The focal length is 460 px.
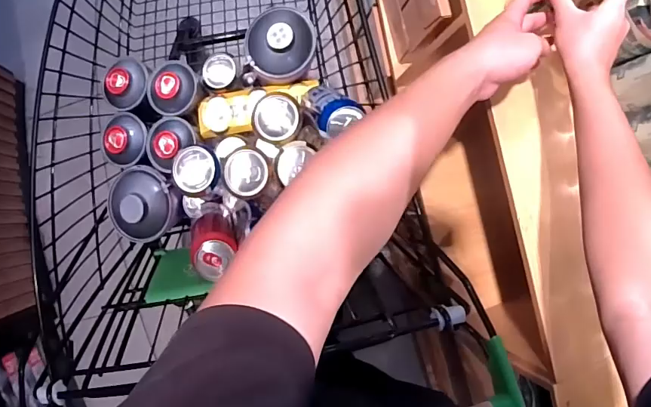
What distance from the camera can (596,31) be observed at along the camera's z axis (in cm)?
36.3

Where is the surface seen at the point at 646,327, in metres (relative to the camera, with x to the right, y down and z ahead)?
(0.221, 0.094, 0.263)

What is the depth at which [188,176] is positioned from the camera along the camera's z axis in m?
0.56

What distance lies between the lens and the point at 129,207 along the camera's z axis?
24.57 inches

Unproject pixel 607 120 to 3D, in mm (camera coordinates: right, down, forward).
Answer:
(241, -74, 342)

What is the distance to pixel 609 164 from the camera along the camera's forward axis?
0.33 meters

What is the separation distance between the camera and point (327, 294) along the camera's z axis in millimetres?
273

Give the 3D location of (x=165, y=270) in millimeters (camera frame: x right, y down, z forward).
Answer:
(-247, 97, 663)

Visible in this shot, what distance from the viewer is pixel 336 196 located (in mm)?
278

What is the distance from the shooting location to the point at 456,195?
2.960 ft

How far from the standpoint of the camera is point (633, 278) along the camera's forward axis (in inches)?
11.25

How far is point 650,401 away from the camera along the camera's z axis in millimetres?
226
